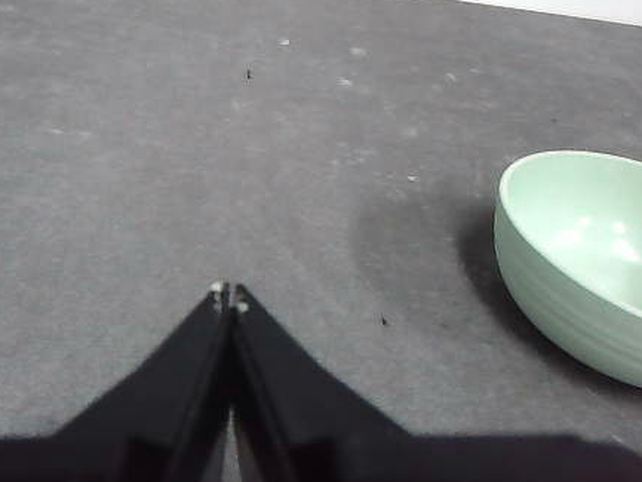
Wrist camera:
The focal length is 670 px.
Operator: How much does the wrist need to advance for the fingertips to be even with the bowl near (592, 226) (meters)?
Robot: 0.212 m forward.
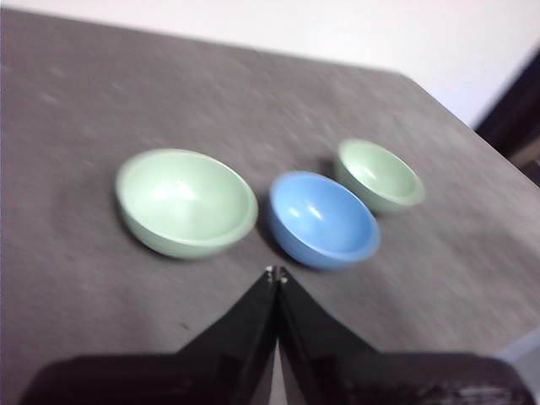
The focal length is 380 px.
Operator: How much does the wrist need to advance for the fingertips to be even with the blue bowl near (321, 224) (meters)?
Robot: 0.357 m forward.
